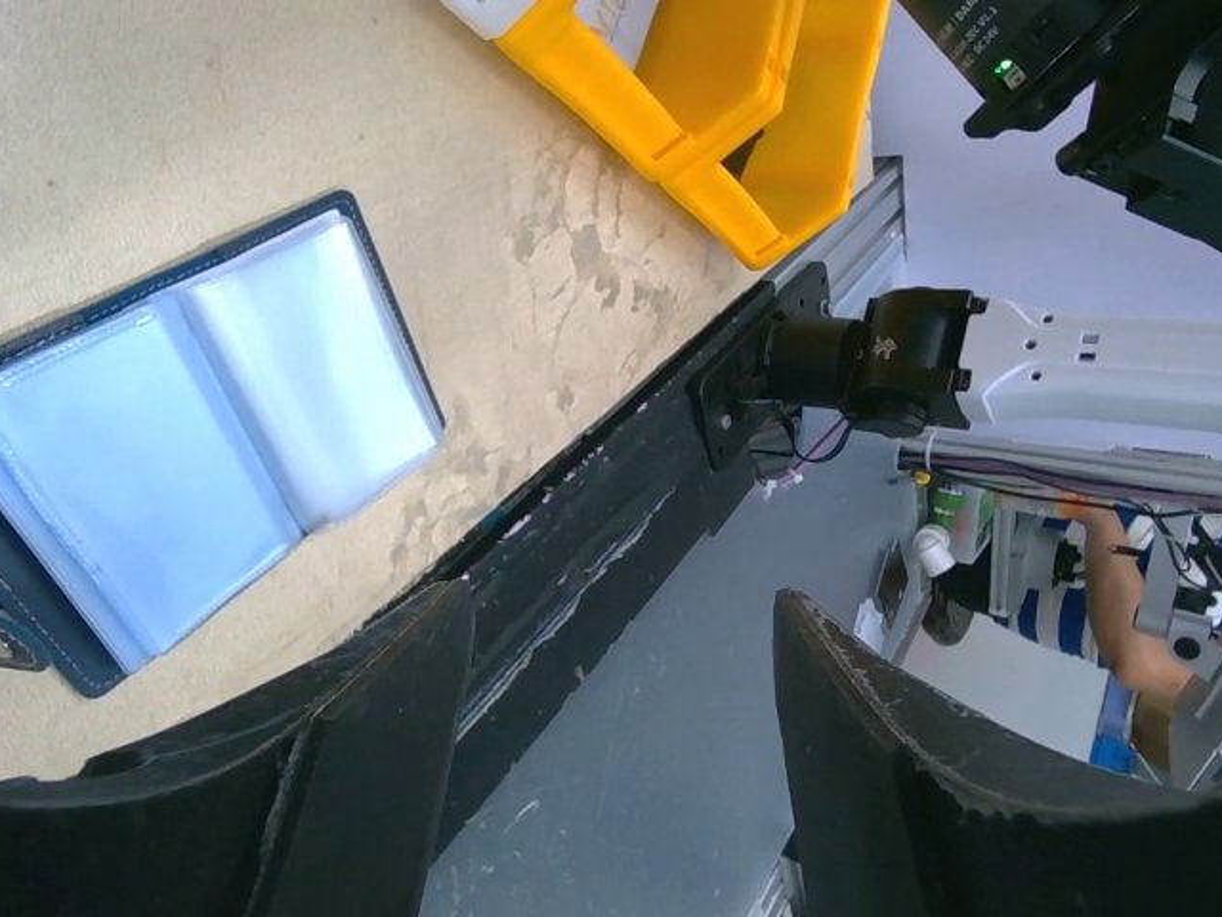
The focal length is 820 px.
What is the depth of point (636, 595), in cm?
49.1
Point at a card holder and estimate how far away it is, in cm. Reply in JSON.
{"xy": [81, 574], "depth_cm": 23.3}
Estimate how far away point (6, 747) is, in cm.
23.5
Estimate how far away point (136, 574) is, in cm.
24.6
